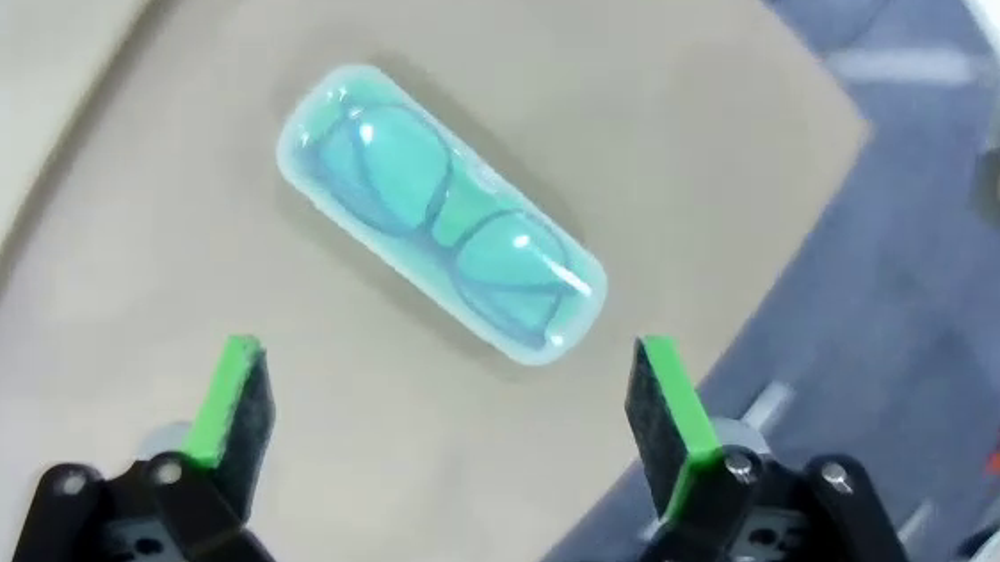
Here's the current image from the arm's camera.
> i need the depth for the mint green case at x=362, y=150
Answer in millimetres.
About 263 millimetres from the camera.
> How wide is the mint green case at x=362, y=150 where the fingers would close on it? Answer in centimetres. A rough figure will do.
Somewhere near 6 centimetres.
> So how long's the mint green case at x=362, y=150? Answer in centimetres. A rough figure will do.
I'd put the mint green case at x=362, y=150 at 16 centimetres.
